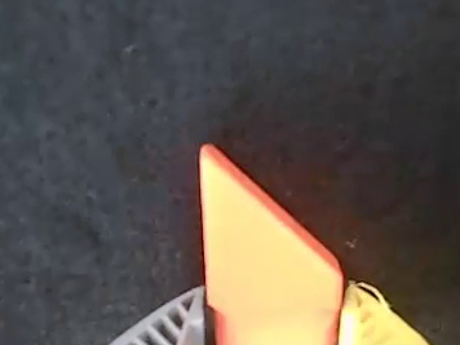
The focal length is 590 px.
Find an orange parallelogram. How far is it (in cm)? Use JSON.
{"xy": [262, 264], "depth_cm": 11.0}
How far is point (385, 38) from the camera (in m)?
0.100
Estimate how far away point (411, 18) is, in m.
0.099
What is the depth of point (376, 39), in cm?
10.0
